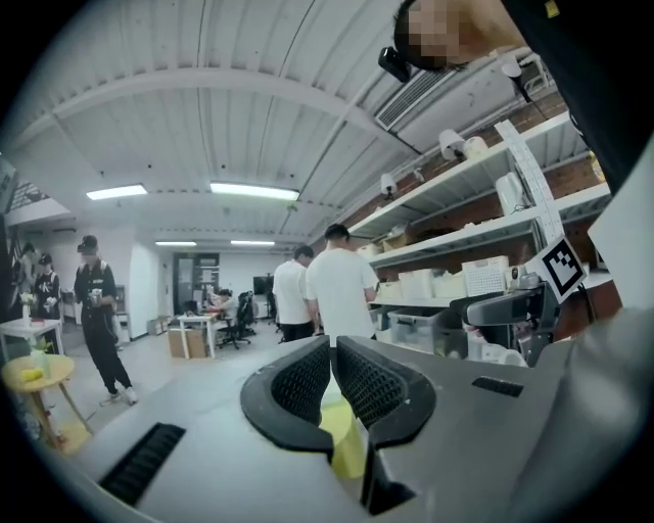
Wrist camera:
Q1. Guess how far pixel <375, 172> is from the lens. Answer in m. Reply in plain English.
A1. Pixel <375, 172> has a depth from the camera of 2.28m.

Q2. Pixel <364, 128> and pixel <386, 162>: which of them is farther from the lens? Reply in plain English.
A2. For pixel <364, 128> versus pixel <386, 162>, the deeper object is pixel <386, 162>.

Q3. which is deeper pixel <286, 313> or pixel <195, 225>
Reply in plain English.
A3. Ranking pixel <286, 313> and pixel <195, 225> by depth, the farther comes out as pixel <195, 225>.

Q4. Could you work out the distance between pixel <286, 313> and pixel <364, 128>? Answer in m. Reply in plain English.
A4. The 3D distance between pixel <286, 313> and pixel <364, 128> comes to 2.10m.

